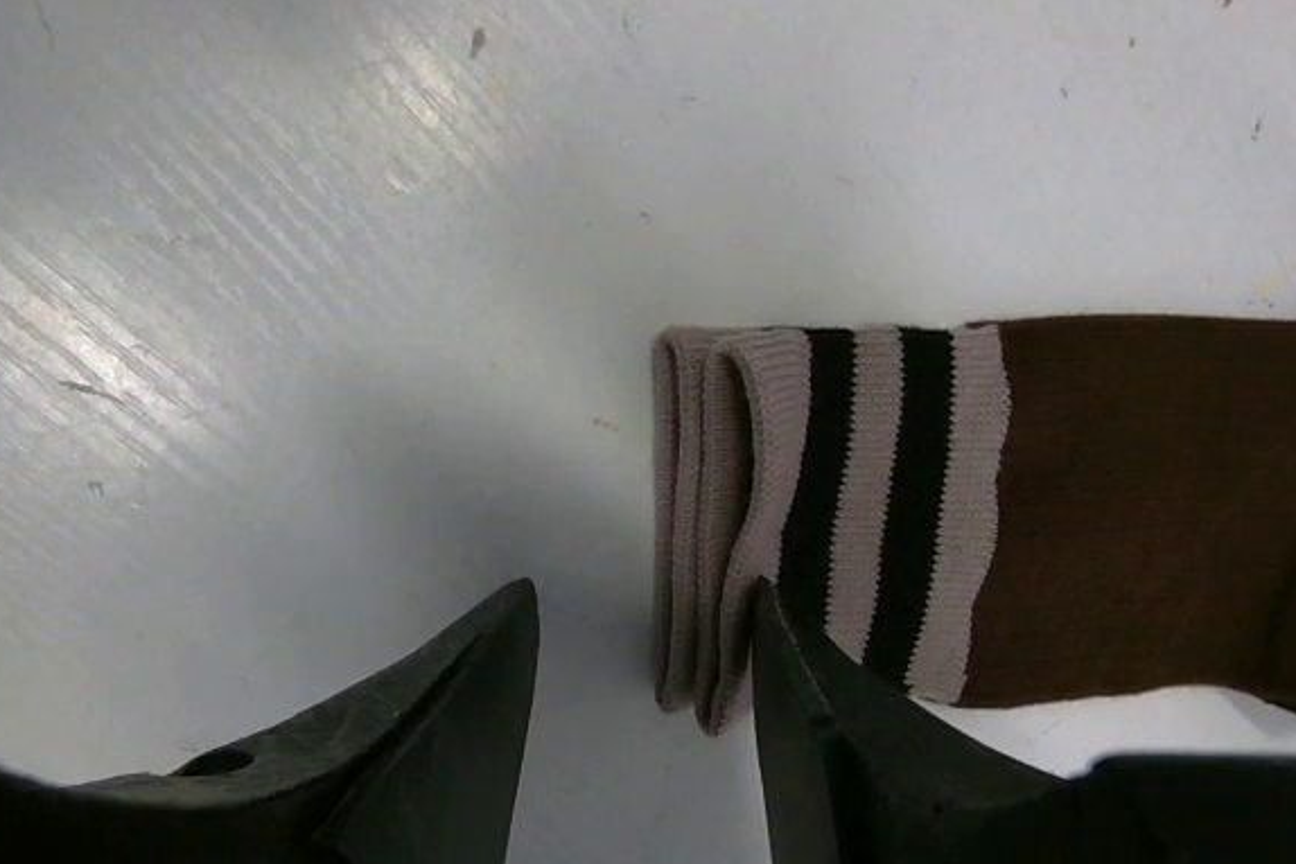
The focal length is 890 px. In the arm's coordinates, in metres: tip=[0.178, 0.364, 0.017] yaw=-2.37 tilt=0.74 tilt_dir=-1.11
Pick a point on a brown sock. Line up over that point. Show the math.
Brown sock: pixel (1039, 508)
Going straight down, the gripper lands at: (630, 594)
Error right in the image ≈ 0.081 m
Error up in the image ≈ 0.012 m
Image right, in the arm's axes = (cos(yaw), sin(yaw)) = (cos(-2.37), sin(-2.37)) = (-0.717, -0.697)
Image up, in the arm's axes = (-sin(yaw), cos(yaw)) = (0.697, -0.717)
Move = error right * image right + error up * image up = 0.081 * (-0.717, -0.697) + 0.012 * (0.697, -0.717) = (-0.050, -0.065) m
New position = tip + move = (0.178, 0.364) + (-0.050, -0.065) = (0.128, 0.299) m
Distance to move = sqrt((-0.050)^2 + (-0.065)^2) = 0.082 m
Lined up already (within 0.02 m)? 0.082 >= 0.02, so no
